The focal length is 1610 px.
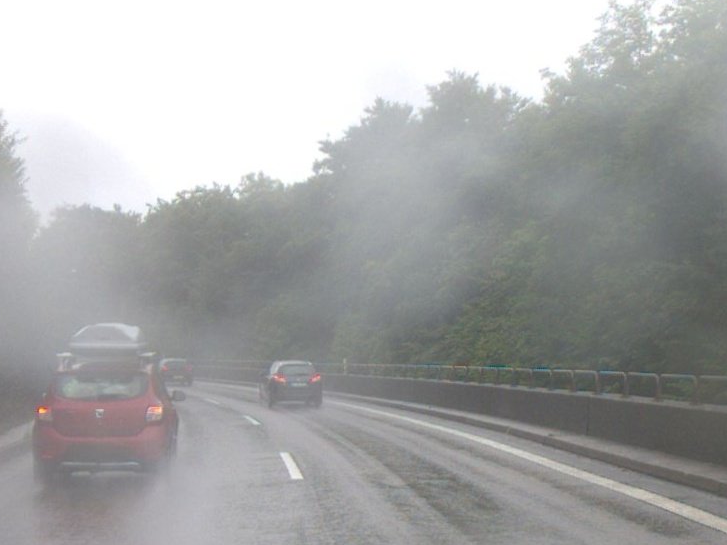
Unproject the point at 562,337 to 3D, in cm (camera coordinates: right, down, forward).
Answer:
(612, 193, 5005)

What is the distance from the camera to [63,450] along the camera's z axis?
18.5m

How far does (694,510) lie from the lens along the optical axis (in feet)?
55.2

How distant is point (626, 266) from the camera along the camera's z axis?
159 ft

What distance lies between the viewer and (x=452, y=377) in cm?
7264

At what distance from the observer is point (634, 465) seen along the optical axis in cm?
2309

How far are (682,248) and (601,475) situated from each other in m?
21.4

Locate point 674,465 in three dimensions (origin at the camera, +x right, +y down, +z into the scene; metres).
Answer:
(4.00, 2.38, 20.93)

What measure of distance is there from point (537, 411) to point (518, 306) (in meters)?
25.0

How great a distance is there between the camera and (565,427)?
29548mm

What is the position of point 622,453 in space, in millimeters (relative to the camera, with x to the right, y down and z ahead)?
(3768, 2528, 23652)

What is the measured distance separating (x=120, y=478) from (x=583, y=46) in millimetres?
36717

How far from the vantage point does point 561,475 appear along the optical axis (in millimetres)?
22029

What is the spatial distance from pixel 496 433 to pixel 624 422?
6.47 m

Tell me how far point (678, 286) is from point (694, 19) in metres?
12.5

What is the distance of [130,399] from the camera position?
735 inches

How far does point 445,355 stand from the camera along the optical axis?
248ft
